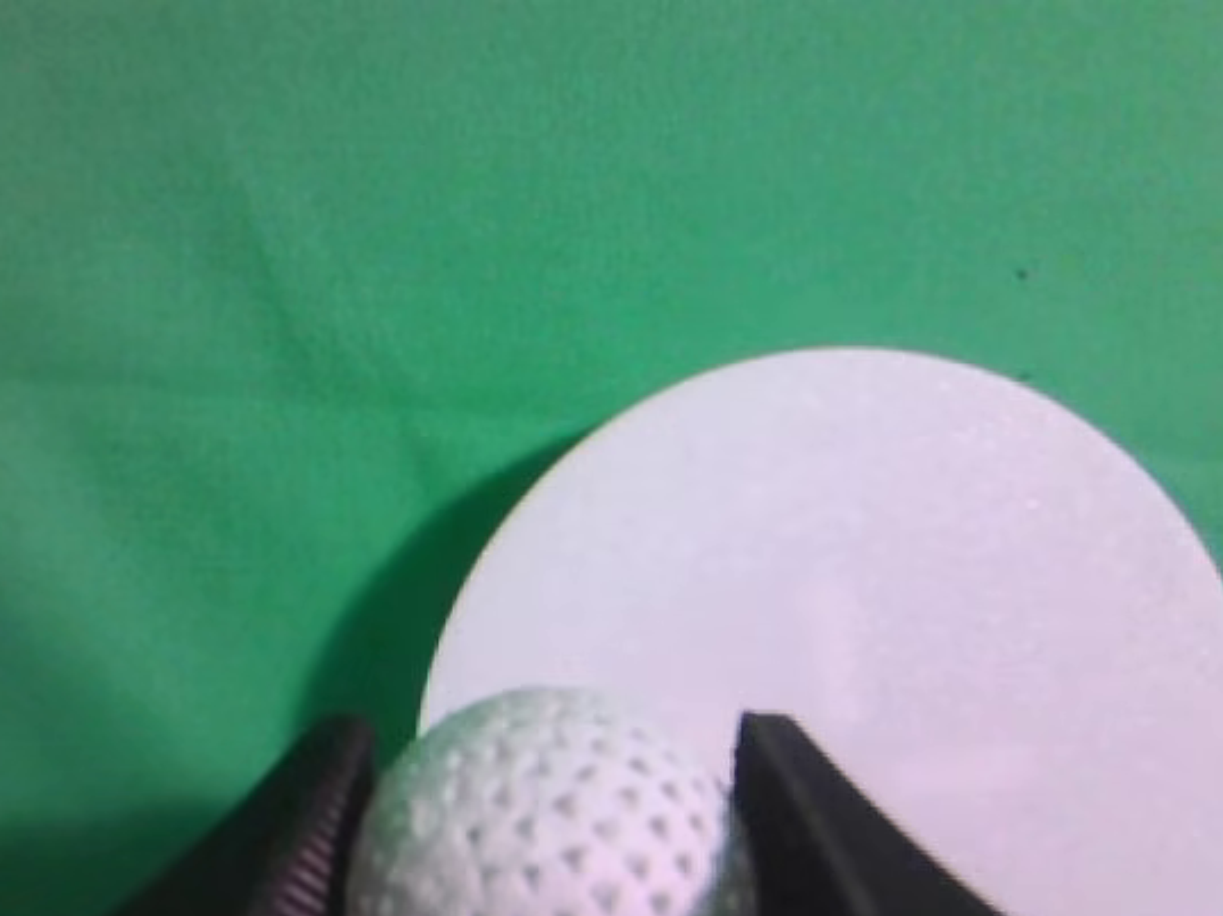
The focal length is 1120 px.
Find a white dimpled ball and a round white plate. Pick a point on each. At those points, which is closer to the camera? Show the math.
White dimpled ball: at (551, 883), depth ~ 9.6 cm
Round white plate: at (903, 617), depth ~ 16.5 cm
Comparison: 9.6 < 16.5
Closer to the camera: white dimpled ball
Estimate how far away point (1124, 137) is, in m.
0.17
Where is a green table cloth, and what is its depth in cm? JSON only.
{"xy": [155, 342], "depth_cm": 18.6}
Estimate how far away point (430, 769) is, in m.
0.10
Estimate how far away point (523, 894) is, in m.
0.10
